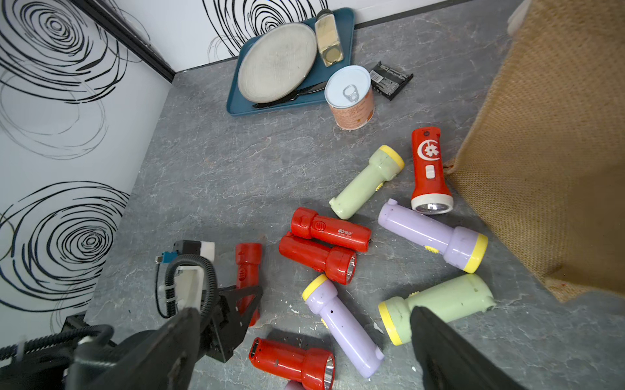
Query: If sunlight bounced off a mirror at the pale green flashlight at x=446, y=300 and landed on the lilac flashlight at x=342, y=327, which way in the frame would the reflected light travel, left or right?
[a] right [b] left
Result: b
Query: Which way should the pale green flashlight at x=446, y=300 slide to get farther from the centre of the photo, left or right?
[a] right [b] left
Result: a
Query: If the gripper ignored the item closer to the image's bottom edge, which of the orange-red flashlight at x=429, y=172 or the pale green flashlight at x=446, y=300 would it pick?
[a] the pale green flashlight [b] the orange-red flashlight
Result: b
Query: Which half of the picture would contain the orange-red flashlight at x=429, y=172, right or left, after a flip that keeps the left and right edges where they are?
[a] left [b] right
Result: b
Query: To slide the orange-red flashlight at x=429, y=172 to the nearest side edge of the photo, which way should it move, left or right?
[a] right [b] left
Result: a
